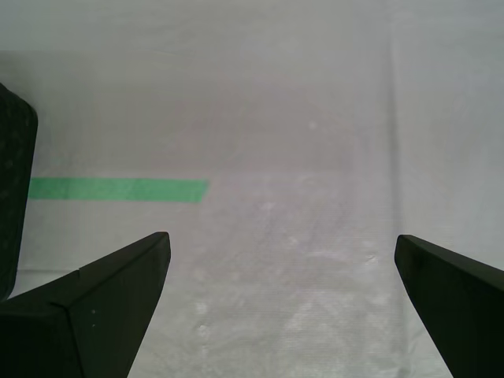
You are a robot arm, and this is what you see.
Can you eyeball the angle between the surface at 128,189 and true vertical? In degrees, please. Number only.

89

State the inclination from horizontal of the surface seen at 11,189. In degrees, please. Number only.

89

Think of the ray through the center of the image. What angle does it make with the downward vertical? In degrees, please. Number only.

9

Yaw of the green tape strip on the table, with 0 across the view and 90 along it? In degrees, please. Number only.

1

